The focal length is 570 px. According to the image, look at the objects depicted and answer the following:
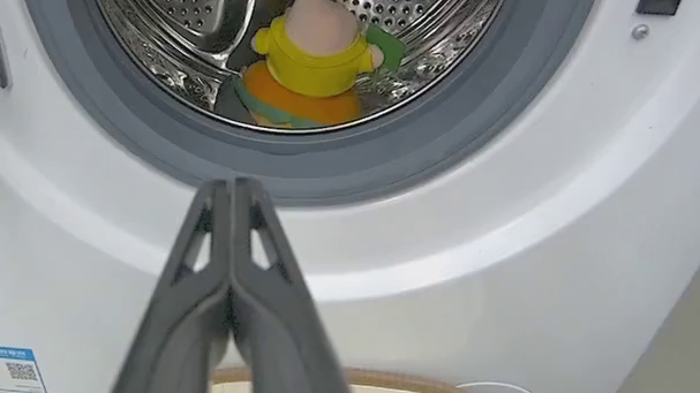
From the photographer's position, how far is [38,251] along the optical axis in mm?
413

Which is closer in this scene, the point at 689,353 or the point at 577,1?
the point at 577,1

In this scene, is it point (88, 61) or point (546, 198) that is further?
point (546, 198)

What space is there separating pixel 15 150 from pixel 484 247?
0.356 metres

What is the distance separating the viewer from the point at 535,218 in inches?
17.05

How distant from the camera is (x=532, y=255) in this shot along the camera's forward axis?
0.439 meters

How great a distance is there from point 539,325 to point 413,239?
0.420ft

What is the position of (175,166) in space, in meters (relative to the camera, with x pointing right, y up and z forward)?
(-0.126, 0.021, 0.395)

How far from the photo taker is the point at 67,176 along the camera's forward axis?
396mm

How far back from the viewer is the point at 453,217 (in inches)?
17.31

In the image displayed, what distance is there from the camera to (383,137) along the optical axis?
43.2 centimetres

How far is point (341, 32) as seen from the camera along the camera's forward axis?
1.924 feet

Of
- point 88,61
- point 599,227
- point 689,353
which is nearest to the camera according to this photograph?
point 88,61

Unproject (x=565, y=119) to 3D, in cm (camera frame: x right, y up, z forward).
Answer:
(13.8, 5.1, 39.5)

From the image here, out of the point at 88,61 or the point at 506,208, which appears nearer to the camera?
the point at 88,61

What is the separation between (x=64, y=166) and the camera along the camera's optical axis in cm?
39.0

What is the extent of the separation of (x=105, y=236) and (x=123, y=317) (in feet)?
0.276

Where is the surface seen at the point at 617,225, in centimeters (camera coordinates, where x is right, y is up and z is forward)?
(18.1, -1.9, 42.5)

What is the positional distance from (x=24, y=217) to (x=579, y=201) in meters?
0.399

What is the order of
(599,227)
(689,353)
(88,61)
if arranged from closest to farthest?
1. (88,61)
2. (599,227)
3. (689,353)

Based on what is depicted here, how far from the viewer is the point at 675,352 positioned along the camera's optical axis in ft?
2.571

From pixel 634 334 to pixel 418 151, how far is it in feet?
0.814

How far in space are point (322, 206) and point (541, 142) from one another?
156mm
